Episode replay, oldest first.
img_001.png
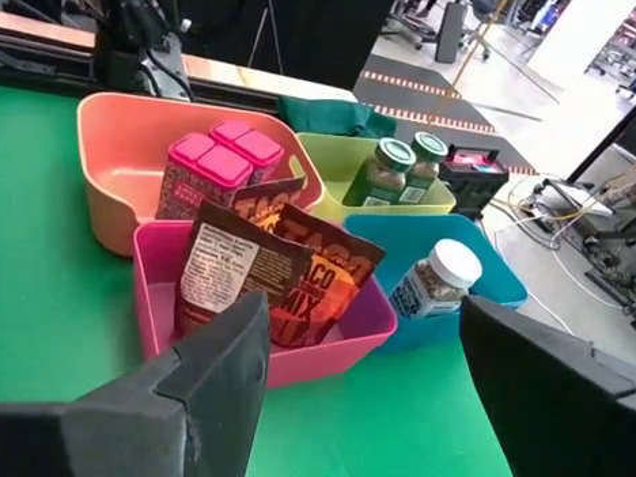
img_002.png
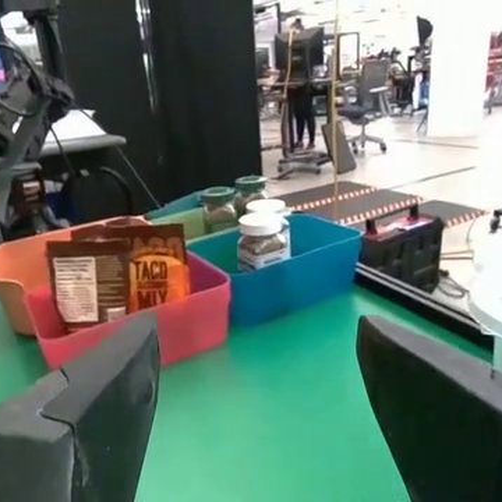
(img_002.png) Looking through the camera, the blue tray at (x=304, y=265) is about nineteen inches away.
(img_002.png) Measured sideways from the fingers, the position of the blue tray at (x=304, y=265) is three inches right.
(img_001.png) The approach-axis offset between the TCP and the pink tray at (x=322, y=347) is six inches.
